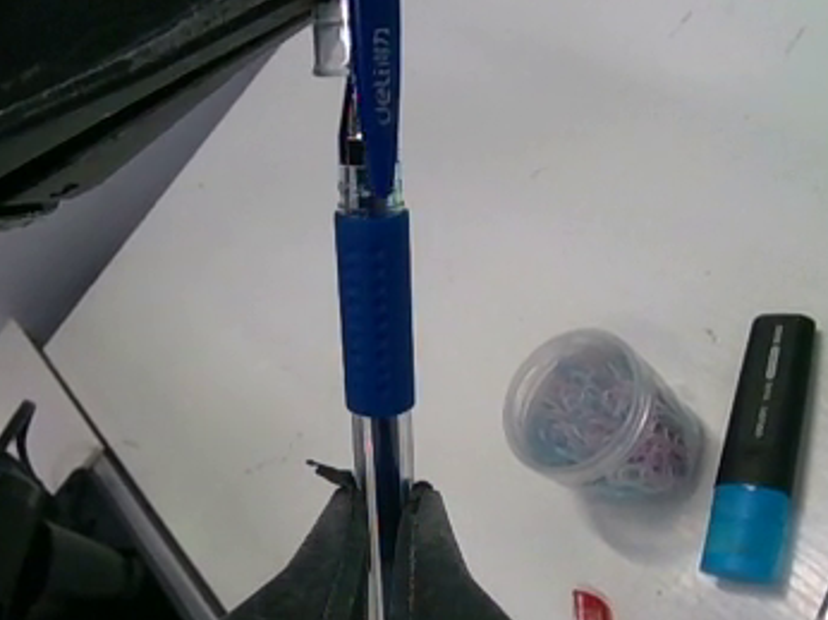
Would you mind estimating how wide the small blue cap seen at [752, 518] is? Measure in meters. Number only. 0.026
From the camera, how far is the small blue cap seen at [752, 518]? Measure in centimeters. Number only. 33.0
